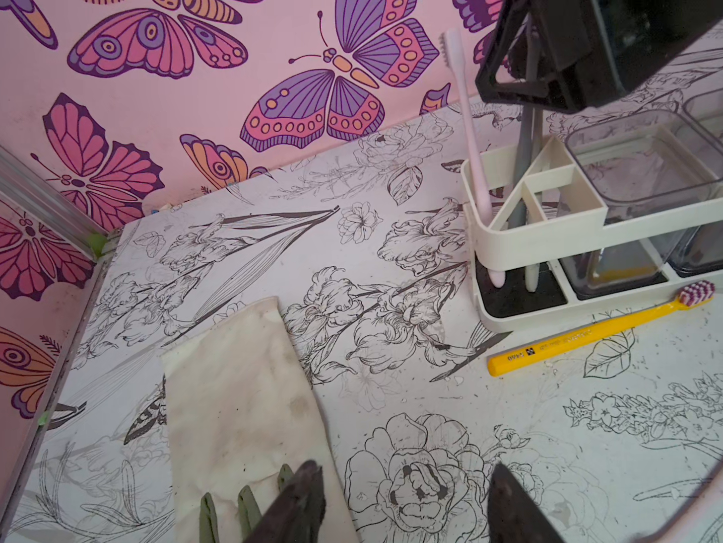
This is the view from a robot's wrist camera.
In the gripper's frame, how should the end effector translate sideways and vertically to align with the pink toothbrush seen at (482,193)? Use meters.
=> right: 0.05 m / up: 0.04 m
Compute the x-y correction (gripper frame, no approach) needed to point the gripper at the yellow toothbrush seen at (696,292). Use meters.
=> right: 0.22 m / down: 0.03 m
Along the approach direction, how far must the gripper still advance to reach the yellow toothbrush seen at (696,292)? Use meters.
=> 0.16 m
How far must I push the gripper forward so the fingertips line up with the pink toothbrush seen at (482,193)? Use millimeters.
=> 167 mm
